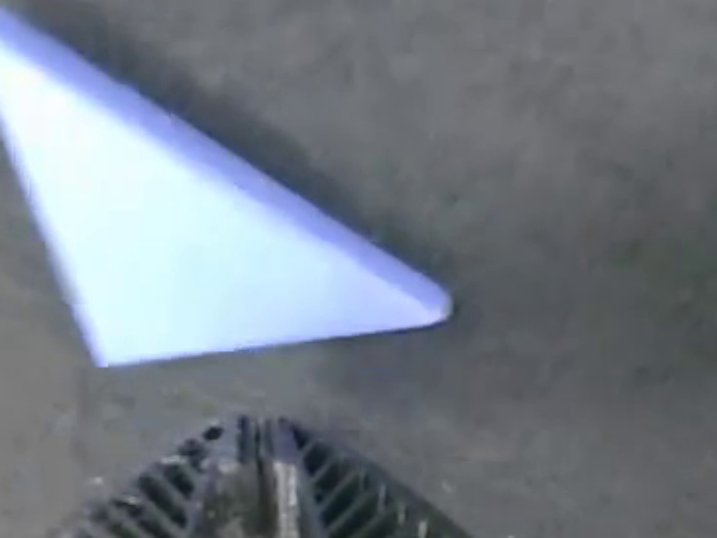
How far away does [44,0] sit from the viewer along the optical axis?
106 millimetres

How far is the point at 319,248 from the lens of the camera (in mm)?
114

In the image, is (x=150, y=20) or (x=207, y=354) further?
(x=207, y=354)

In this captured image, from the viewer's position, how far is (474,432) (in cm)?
13.4

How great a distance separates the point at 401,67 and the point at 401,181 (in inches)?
0.57

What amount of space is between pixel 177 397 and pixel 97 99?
48 millimetres

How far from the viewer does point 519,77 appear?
0.353 ft

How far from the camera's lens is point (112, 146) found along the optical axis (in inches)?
4.29

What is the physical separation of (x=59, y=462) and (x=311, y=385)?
4.5 cm

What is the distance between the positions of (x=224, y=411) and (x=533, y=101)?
64 millimetres

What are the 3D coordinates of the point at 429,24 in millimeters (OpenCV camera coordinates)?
(8, -28, 105)

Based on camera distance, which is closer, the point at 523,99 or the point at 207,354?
the point at 523,99

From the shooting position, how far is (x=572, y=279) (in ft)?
0.395

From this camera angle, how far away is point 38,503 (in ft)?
0.482

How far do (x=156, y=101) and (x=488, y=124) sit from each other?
0.041 m

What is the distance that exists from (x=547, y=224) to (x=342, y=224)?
2.6cm

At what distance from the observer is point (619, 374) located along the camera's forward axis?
12.7 centimetres

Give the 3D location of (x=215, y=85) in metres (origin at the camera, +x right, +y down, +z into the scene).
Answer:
(-0.018, -0.022, 0.110)

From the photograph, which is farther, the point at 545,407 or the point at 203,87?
the point at 545,407

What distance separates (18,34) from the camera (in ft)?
0.347

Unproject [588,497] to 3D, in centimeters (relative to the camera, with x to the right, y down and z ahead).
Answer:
(3.6, 3.6, 13.9)
